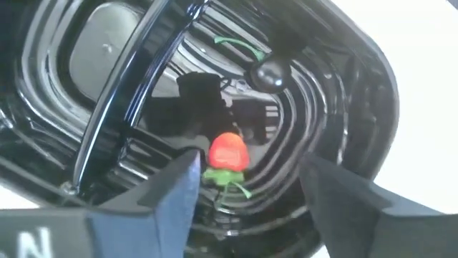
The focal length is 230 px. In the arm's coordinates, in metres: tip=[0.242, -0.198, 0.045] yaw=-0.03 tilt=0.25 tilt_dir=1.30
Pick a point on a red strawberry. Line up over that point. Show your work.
Red strawberry: at (228, 152)
Going straight down, the gripper lands at: (241, 150)
Error right in the picture ≈ -0.009 m
Error up in the picture ≈ -0.001 m
Picture right, in the arm's axes = (cos(yaw), sin(yaw)) = (cos(-0.03), sin(-0.03)) = (1.000, -0.030)
Picture up, in the arm's axes = (-sin(yaw), cos(yaw)) = (0.030, 1.000)
Move = error right × picture right + error up × picture up = -0.009 × (1.000, -0.030) + (-0.001) × (0.030, 1.000) = (-0.009, -0.001) m
Target = tip + move = (0.242, -0.198) + (-0.009, -0.001) = (0.233, -0.199) m
Length of the move = √((-0.009)² + (-0.001)²) = 0.009 m
Lined up to begin with (within 0.02 m)? 0.009 < 0.02, so yes
